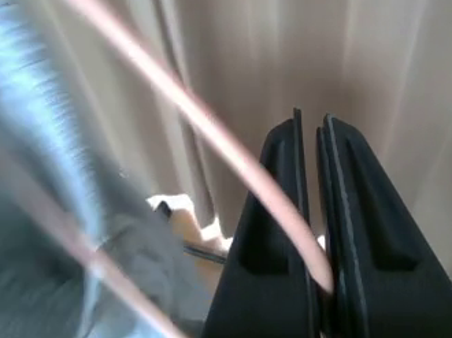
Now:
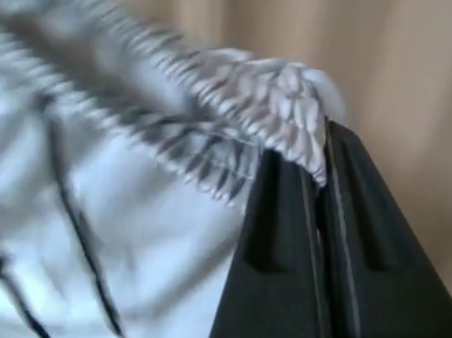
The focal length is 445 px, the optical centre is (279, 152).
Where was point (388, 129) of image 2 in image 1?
[377, 84]
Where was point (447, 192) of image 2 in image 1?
[441, 129]
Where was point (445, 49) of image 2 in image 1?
out of view
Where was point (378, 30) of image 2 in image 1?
out of view
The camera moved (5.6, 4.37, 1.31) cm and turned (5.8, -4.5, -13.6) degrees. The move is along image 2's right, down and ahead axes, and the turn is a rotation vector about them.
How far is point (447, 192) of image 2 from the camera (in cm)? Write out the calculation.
In image 1: (441, 129)
Lens distortion: small
With the camera's turn undone = (441, 129) rotated by (-5.8, 4.5, 13.6) degrees = (478, 218)
Disparity in x = 478 - 447 = 31 px
Pixels from centre = 478 - 279 = 199 px
Depth = (focal length * move right - pixels from centre * move ahead) / disparity = (445 * 5.6 - 199 * 1.31) / 31 = (2492 - 260.69) / 31 = 2231.31 / 31 = 72.0 cm
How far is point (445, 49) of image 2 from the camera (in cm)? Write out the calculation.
In image 1: out of view, so can't triangulate
Depth ~ 56.4 cm
